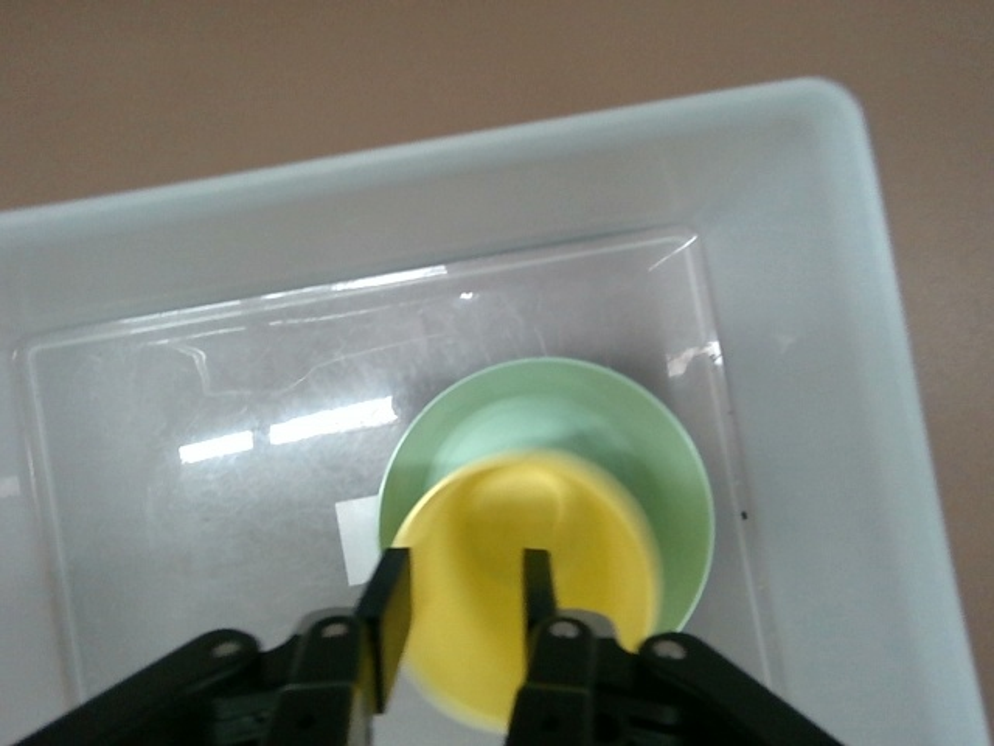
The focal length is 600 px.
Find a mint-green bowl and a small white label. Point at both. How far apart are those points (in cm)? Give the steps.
Mint-green bowl: pixel (670, 449), depth ≈ 22.4 cm
Small white label: pixel (356, 541), depth ≈ 25.6 cm
Difference across the image ≈ 13.2 cm
Depth difference = 25.6 − 22.4 = 3.2 cm
Distance = √(difference across the image² + depth difference²) = √(13.2² + 3.2²) = 13.6 cm
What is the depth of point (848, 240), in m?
0.17
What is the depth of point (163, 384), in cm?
25.6
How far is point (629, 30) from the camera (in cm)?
27.0
